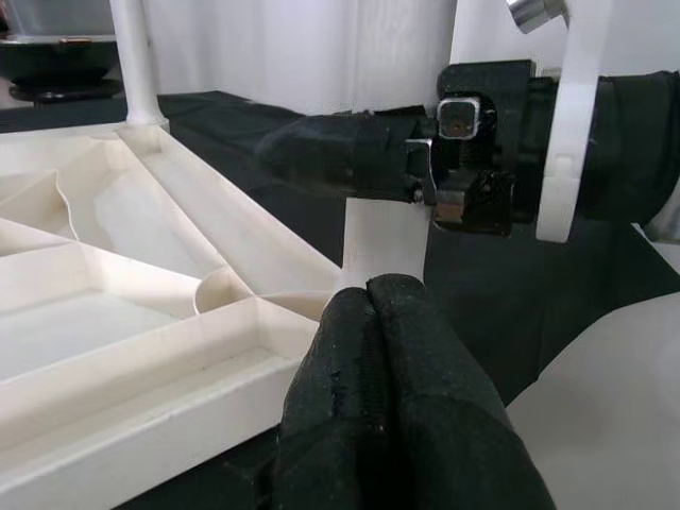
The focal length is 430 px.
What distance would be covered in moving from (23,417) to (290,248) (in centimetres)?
15.3

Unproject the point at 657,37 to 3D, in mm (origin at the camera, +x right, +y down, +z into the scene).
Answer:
(272, -191, 383)

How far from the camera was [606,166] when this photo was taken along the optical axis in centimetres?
13.1

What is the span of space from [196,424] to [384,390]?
0.125m

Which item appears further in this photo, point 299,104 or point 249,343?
point 299,104

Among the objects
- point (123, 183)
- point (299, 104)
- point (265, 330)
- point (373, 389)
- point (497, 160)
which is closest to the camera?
point (373, 389)

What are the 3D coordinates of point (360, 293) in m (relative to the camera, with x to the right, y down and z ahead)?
(0.003, 0.008, 0.089)

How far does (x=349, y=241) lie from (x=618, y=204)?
0.094m

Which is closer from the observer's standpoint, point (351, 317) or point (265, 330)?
point (351, 317)

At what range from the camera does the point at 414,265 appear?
0.175m

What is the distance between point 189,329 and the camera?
0.615 ft

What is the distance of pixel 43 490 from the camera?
0.436 feet

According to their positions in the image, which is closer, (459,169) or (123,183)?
(459,169)

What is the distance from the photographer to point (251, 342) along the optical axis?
0.207 meters

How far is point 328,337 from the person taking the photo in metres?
0.072

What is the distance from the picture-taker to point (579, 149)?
12.7 cm

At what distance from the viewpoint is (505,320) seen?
0.277 metres

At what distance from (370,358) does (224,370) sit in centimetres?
14.7

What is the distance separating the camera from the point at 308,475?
0.058m

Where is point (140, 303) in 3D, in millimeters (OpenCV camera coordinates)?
(-112, 26, 240)

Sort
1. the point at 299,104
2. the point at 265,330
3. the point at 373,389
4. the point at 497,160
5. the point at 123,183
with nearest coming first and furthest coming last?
the point at 373,389 < the point at 497,160 < the point at 265,330 < the point at 123,183 < the point at 299,104

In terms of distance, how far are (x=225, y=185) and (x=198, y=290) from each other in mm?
153

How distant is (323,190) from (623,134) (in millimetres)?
97
